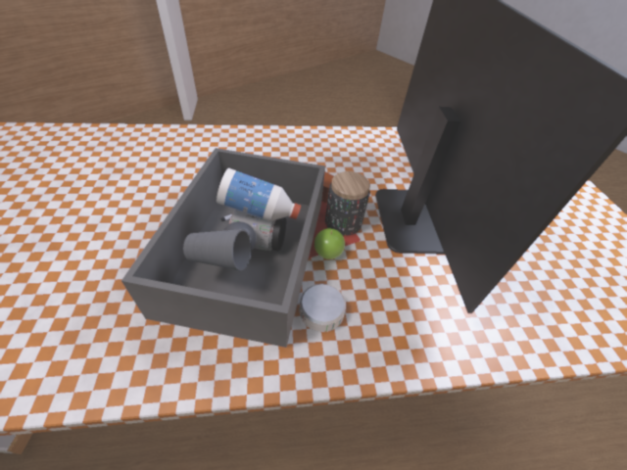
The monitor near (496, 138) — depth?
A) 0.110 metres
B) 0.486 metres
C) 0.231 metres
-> B) 0.486 metres
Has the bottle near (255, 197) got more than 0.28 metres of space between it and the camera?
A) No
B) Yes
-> B) Yes
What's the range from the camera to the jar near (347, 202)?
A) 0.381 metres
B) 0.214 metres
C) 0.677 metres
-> C) 0.677 metres
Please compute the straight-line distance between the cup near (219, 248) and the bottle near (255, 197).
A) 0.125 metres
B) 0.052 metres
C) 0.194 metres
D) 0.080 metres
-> A) 0.125 metres
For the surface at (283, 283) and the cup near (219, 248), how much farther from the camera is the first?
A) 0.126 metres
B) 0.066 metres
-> A) 0.126 metres
